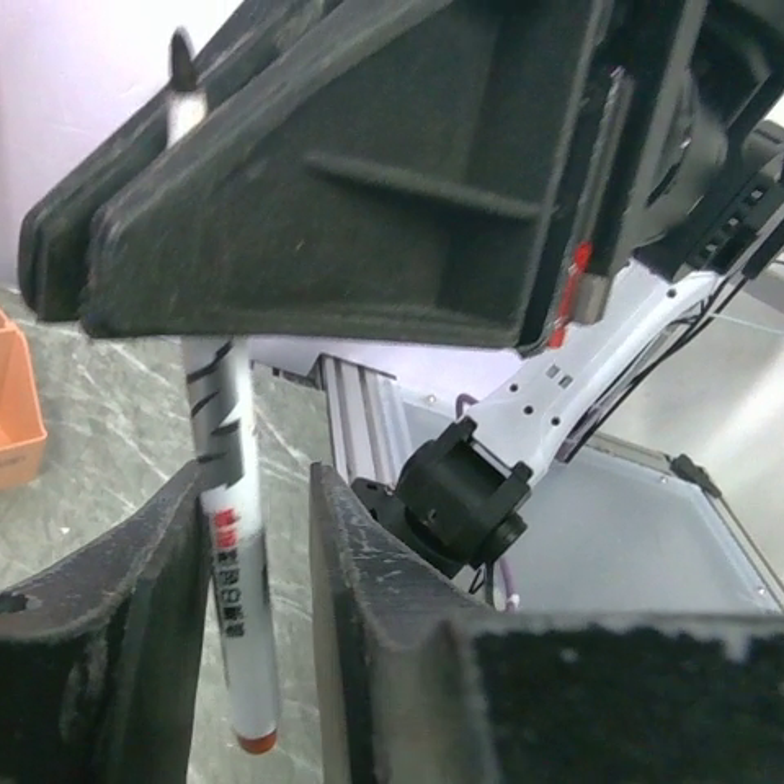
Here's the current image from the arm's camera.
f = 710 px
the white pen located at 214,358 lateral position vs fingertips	6 mm to the left
